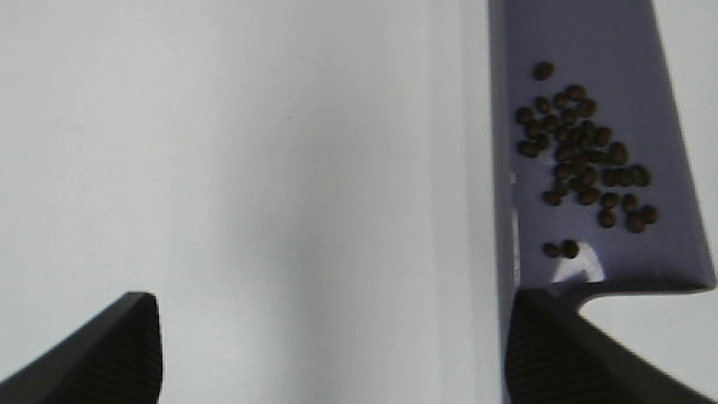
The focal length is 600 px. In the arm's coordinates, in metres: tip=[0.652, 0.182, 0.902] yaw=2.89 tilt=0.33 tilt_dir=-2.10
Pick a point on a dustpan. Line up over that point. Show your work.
Dustpan: at (568, 9)
Where the gripper would land: (293, 217)
Offset right in the image: about 0.149 m
Offset up in the image: about 0.115 m
Image right, in the arm's axes = (cos(yaw), sin(yaw)) = (cos(2.89), sin(2.89)) = (-0.969, 0.249)
Image up, in the arm's axes = (-sin(yaw), cos(yaw)) = (-0.249, -0.969)
Move = offset right * image right + offset up * image up = 0.149 * (-0.969, 0.249) + 0.115 * (-0.249, -0.969) = (-0.173, -0.074) m
Target = tip + move = (0.652, 0.182) + (-0.173, -0.074) = (0.479, 0.108) m
Length of the move = sqrt((-0.173)^2 + (-0.074)^2) = 0.188 m
Lined up to begin with (within 0.02 m)? 0.188 >= 0.02, so no
